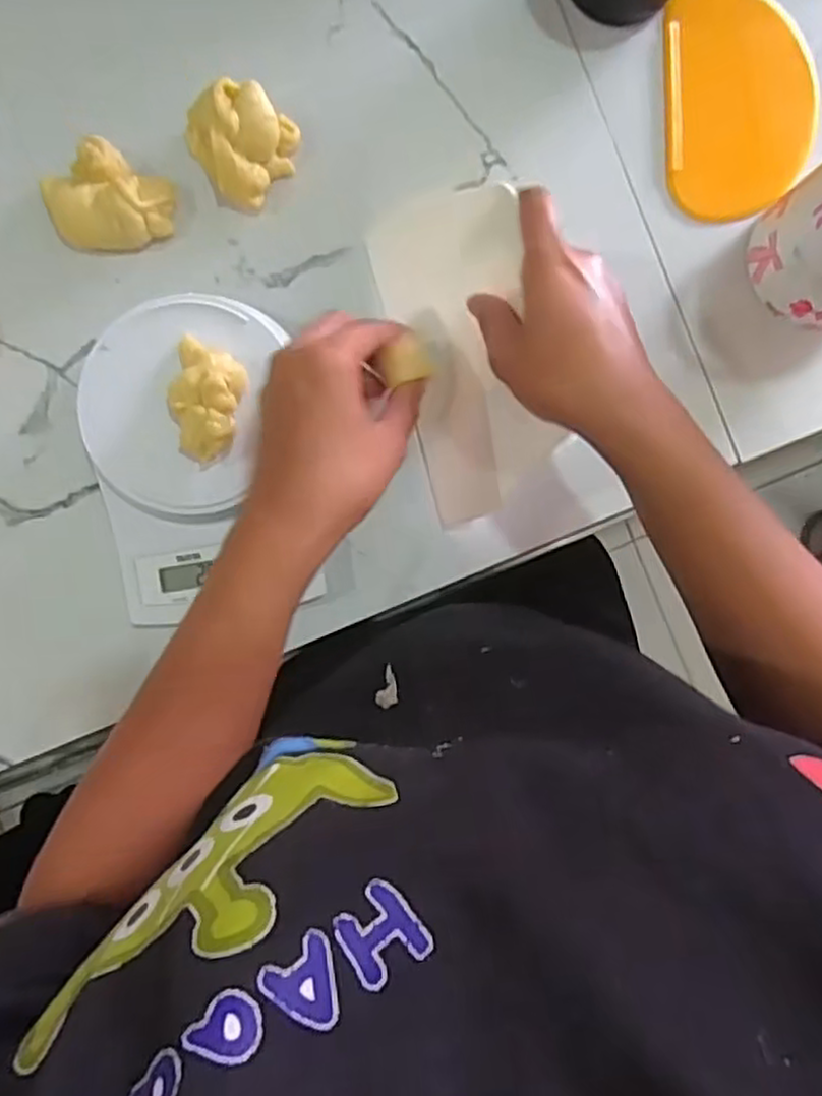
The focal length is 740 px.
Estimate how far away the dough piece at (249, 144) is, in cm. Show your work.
Opposite edges: (208, 86), (290, 176)
True size: about 7.4 cm
Size in the image = sqrt((290 - 208)^2 + (176 - 86)^2) = 122 px
Distance from the camera = focal length * true size / size in the image = 740 * 7.4 / 122 = 44.9 cm
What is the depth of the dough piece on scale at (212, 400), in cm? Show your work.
Opposite edges: (217, 349), (189, 459)
True size: about 6.4 cm
Size in the image = sqrt((217 - 189)^2 + (459 - 349)^2) = 114 px
Distance from the camera = focal length * true size / size in the image = 740 * 6.4 / 114 = 41.5 cm
